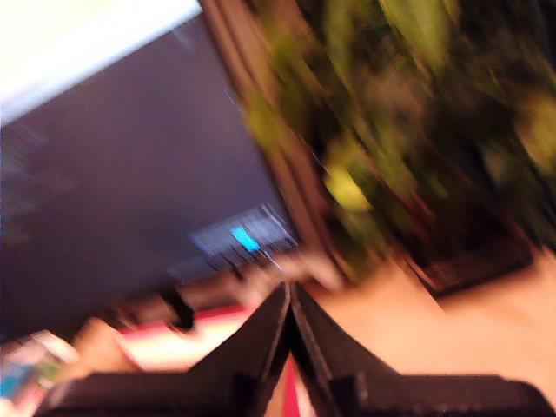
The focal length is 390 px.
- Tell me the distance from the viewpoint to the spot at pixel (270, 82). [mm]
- The spot at pixel (270, 82) sits about 468 millimetres away.
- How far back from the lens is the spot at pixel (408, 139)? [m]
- Roughly 0.402 metres.
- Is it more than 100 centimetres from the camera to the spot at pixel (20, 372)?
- No.
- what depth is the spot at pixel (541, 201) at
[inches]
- That's 16.5 inches.
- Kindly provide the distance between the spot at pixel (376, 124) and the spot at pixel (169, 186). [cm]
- Roughly 26.0 centimetres.
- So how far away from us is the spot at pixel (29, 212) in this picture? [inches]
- Maybe 21.5 inches.
